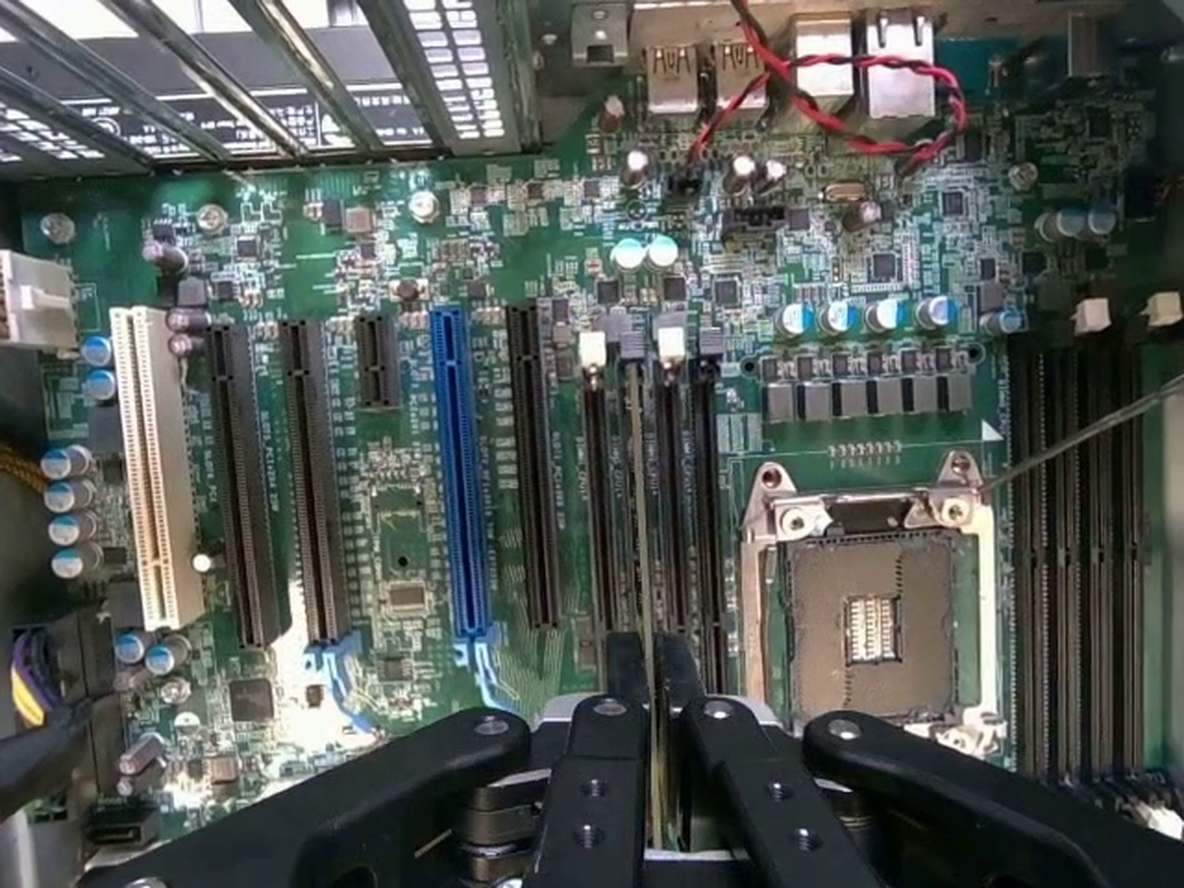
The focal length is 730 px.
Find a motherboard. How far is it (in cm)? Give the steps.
Location: (430, 426)
Edge pixels: (89, 477), (1011, 402)
Apparent span = sqrt((1011 - 89)**2 + (477 - 402)**2) = 925 px
True span ~ 26.7 cm
Depth = focal length * true span / apparent span = 730 * 26.7 / 925 = 21.1 cm
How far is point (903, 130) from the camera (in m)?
0.189
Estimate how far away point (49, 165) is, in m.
0.191
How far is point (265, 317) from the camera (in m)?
0.203
